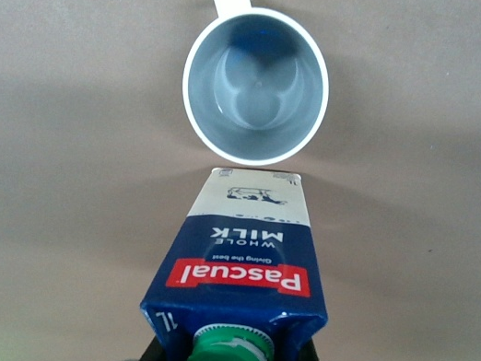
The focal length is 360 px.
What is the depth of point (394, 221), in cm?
33.0
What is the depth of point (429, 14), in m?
0.263
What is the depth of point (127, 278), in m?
0.366
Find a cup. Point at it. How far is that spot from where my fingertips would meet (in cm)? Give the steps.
Where the fingertips would meet: pixel (234, 357), depth ≈ 16.4 cm
Cup: pixel (255, 77), depth ≈ 28.1 cm
Forward = object depth − fingertip depth = 28.1 − 16.4 = 11.7 cm
Right of the fingertips ≈ 0.9 cm
Down from the fingertips ≈ -17.6 cm
Distance = √(forward² + right² + down²) = √(11.7² + 0.9² + (-17.6)²) = 21.2 cm
